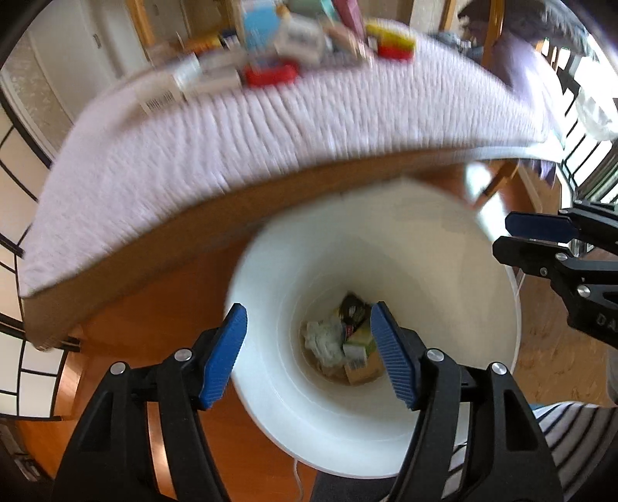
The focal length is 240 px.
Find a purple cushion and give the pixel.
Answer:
(518,50)

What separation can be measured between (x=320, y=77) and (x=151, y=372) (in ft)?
0.723

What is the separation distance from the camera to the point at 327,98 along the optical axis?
14.2 centimetres

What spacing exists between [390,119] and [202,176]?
4.79 inches

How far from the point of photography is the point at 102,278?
9.7 cm

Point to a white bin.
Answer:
[444, 278]

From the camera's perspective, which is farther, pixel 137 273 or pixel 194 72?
pixel 194 72

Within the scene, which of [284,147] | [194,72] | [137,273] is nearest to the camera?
[137,273]

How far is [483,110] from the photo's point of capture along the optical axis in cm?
15.1

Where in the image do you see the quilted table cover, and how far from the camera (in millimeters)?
[232, 128], 130 millimeters

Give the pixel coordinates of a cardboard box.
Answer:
(365, 371)

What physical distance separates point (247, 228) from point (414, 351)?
3.46 inches

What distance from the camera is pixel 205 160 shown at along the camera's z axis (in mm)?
119

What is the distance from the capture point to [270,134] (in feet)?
0.412

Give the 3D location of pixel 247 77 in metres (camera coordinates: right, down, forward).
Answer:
(-0.046, -0.134, 0.141)

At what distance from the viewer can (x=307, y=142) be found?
12.1cm

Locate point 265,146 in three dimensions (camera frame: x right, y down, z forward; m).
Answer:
(-0.023, -0.058, 0.121)

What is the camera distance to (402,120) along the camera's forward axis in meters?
0.132

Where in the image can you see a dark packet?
[353,309]

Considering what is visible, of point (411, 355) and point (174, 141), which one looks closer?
point (411, 355)

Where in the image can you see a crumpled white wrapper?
(326, 340)

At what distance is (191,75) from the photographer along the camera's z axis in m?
0.140

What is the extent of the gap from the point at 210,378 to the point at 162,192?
100 millimetres
